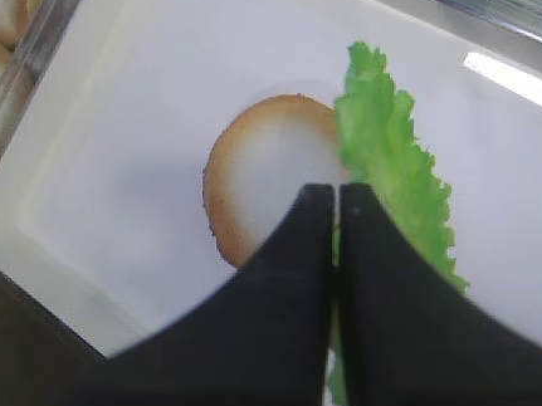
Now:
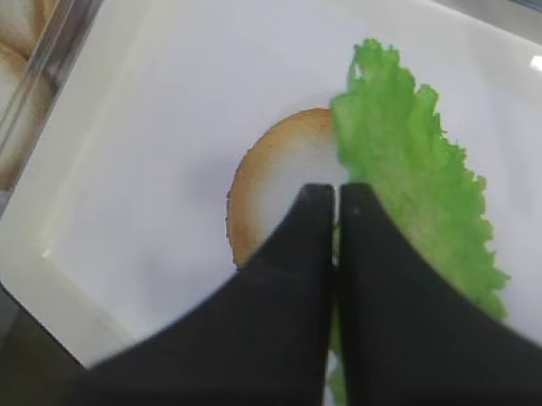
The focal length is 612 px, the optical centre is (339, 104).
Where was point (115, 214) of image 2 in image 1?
[92, 193]
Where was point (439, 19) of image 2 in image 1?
[391, 20]
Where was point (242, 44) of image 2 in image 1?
[214, 39]
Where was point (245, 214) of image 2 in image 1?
[221, 188]
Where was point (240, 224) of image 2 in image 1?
[216, 196]
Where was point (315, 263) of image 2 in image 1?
on the gripper
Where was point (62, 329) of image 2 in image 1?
[45, 298]
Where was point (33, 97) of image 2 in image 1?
[15, 86]
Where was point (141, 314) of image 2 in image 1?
[119, 283]
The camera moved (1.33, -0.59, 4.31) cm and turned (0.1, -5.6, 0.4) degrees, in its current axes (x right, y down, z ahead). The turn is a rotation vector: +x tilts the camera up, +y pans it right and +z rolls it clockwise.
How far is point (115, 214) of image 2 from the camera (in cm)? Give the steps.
Same point in image 1: (92, 193)
Lens distortion: small
Corrected for the turn = (92, 193) rotated by (-0.1, 5.6, -0.4) degrees = (160, 193)
Parallax in x = 160 - 115 = 45 px
Pixels from centre = 160 - 339 = -179 px
Depth = (focal length * move right - pixels from centre * move ahead) / parallax = (612 * 1.33 - (-179) * 4.31) / 45 = (813.96 - (-771.49)) / 45 = 1585.45 / 45 = 35.2 cm
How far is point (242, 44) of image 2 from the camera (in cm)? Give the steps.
Same point in image 1: (214, 39)
Lens distortion: small
Corrected for the turn = (214, 39) rotated by (-0.1, 5.6, -0.4) degrees = (275, 42)
Parallax in x = 275 - 242 = 33 px
Pixels from centre = 275 - 339 = -64 px
Depth = (focal length * move right - pixels from centre * move ahead) / parallax = (612 * 1.33 - (-64) * 4.31) / 33 = (813.96 - (-275.84)) / 33 = 1089.8 / 33 = 33.0 cm
